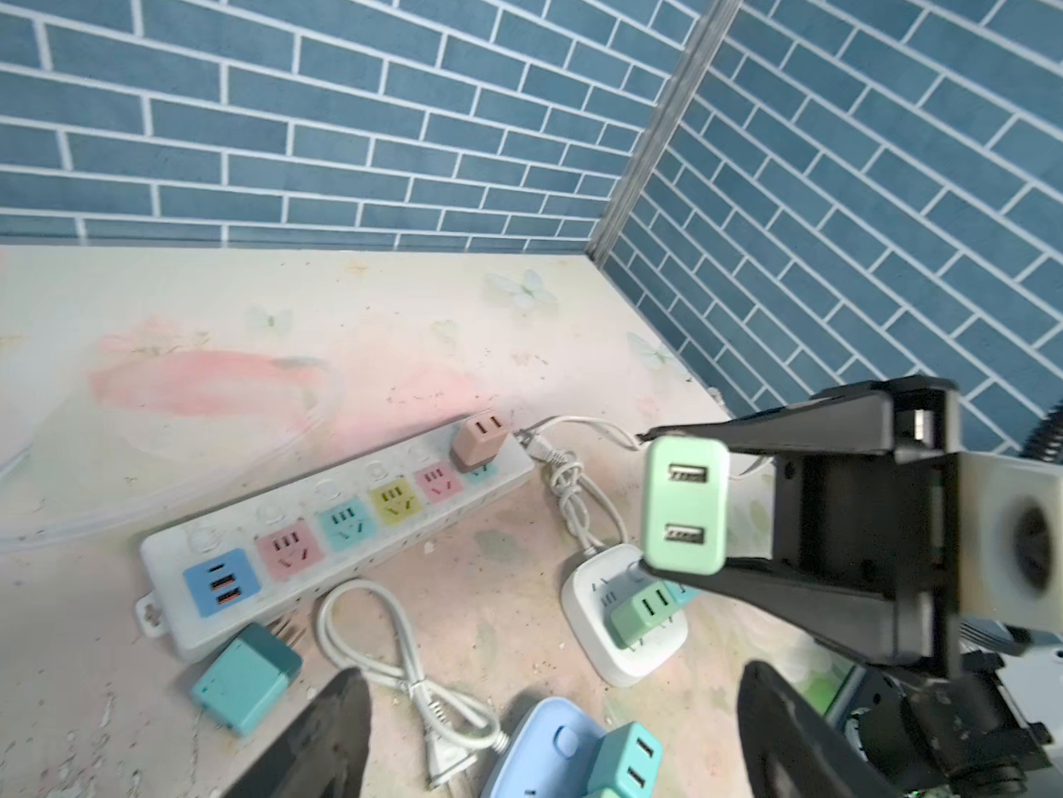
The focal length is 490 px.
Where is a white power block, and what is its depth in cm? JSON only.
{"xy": [610, 577], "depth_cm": 44.0}
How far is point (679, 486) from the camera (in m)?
0.161
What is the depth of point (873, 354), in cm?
69.3
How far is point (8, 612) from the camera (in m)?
0.285
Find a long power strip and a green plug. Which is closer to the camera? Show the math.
Long power strip: at (236, 565), depth ≈ 32.3 cm
Green plug: at (688, 465), depth ≈ 16.3 cm
Depths: 16.3 < 32.3
Closer to the camera: green plug
